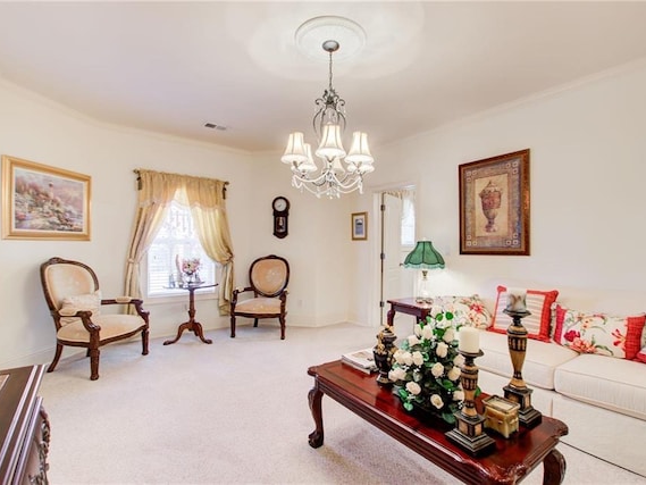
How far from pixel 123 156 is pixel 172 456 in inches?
141

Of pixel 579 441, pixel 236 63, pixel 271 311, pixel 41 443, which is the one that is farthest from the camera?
pixel 271 311

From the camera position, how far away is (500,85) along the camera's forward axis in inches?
118

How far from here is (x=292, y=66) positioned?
2.67 metres

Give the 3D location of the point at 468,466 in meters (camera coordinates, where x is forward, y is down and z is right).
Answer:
(1.25, 0.84, 0.55)

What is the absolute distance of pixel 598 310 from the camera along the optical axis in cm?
267

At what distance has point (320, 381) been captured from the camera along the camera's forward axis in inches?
80.9

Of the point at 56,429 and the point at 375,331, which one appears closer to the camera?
the point at 56,429

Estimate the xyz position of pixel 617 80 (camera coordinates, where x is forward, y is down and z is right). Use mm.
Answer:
(2706, -1320, 2393)

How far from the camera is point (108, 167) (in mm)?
4082

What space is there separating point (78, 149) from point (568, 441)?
5.16m

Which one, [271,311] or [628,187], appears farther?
[271,311]

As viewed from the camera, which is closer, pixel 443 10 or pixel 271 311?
pixel 443 10

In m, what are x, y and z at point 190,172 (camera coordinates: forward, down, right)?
(4.72, -0.99, -1.86)

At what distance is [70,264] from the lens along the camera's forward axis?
3.59 metres

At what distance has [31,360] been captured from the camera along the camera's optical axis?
3.37m

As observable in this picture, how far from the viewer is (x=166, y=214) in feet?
14.6

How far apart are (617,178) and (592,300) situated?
102 centimetres

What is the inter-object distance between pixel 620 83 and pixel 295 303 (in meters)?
4.36

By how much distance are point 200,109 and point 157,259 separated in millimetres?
2091

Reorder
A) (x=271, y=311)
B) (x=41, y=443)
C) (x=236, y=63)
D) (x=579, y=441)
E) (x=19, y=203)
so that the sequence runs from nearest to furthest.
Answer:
(x=41, y=443) → (x=579, y=441) → (x=236, y=63) → (x=19, y=203) → (x=271, y=311)

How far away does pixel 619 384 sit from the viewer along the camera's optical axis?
6.24 ft

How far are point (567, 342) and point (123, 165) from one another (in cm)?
496
